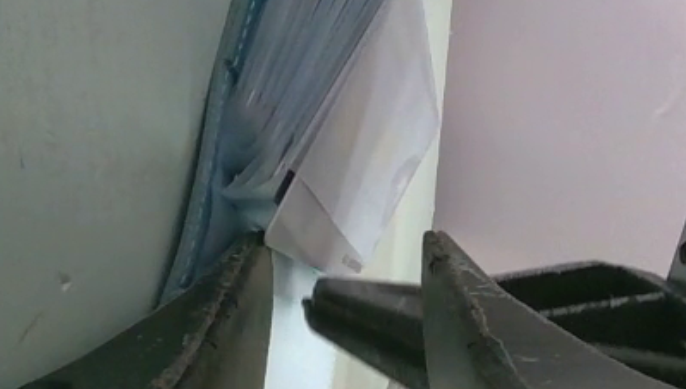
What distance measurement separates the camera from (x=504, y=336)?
9.1 centimetres

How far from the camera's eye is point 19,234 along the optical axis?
8.9cm

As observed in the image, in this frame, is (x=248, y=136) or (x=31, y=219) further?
(x=248, y=136)

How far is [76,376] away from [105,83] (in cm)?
4.1

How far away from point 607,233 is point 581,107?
112mm

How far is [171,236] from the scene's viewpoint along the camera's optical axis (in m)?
0.13

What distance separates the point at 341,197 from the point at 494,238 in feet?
1.64

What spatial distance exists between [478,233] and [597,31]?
197 millimetres

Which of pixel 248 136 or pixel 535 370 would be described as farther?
pixel 248 136

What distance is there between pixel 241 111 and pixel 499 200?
0.51 m

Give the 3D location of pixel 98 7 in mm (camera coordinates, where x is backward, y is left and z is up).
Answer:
(-97, 32, 25)

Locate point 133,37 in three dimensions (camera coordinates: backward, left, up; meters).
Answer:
(-0.107, 0.031, 0.023)

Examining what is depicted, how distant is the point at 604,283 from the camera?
0.614ft

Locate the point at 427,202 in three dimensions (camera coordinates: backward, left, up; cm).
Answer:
(-51.2, -5.8, -0.5)

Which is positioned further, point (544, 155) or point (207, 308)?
point (544, 155)

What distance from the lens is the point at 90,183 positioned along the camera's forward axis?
102mm

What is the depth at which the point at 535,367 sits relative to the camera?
0.08 m

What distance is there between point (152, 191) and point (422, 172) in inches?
13.88

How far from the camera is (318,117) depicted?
0.481 ft

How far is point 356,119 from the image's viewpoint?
6.24 inches

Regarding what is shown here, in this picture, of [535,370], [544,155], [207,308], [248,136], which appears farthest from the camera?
[544,155]

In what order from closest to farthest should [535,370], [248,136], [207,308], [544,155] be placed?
[535,370] < [207,308] < [248,136] < [544,155]

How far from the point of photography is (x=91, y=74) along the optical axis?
9.8 centimetres
